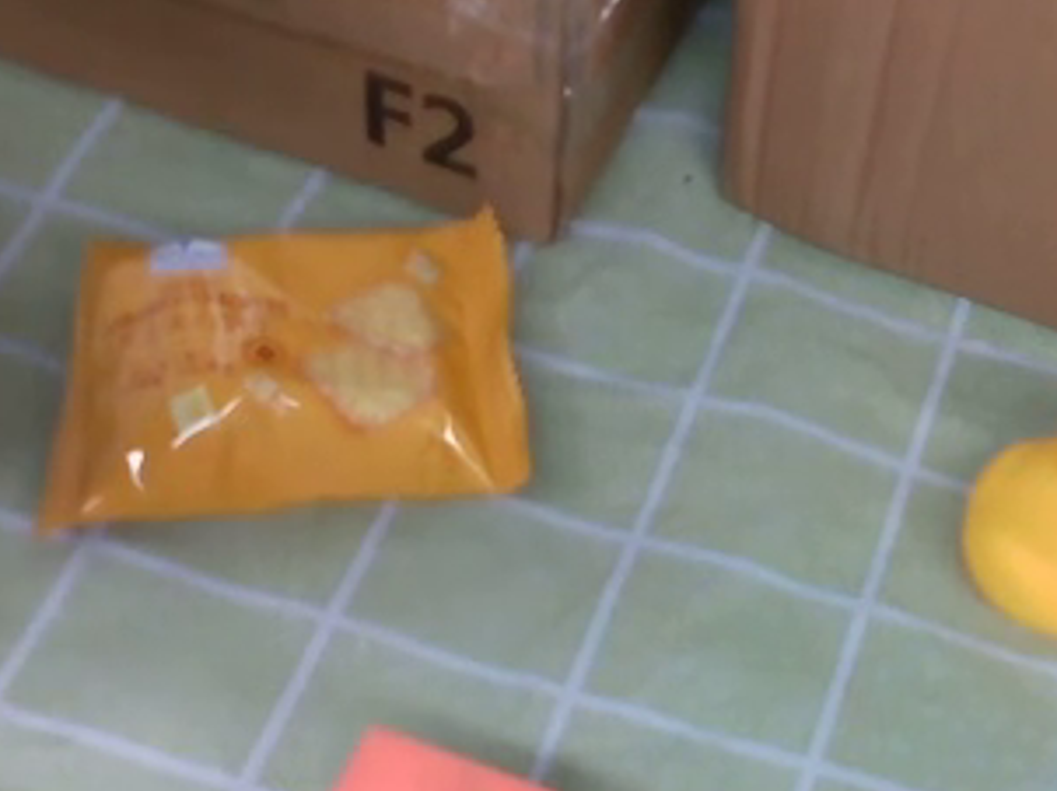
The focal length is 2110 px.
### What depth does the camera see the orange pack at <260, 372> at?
15.8in

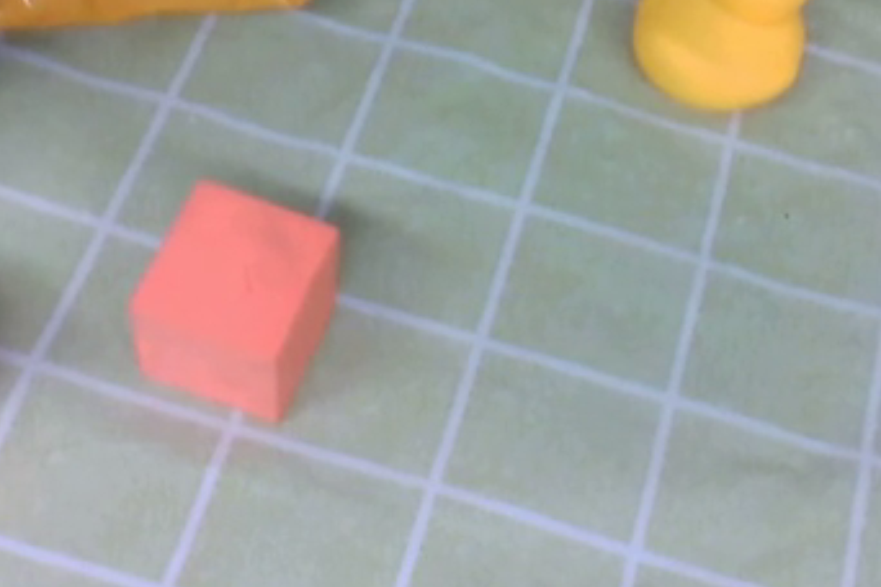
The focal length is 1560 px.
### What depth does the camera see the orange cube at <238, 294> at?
13.3in

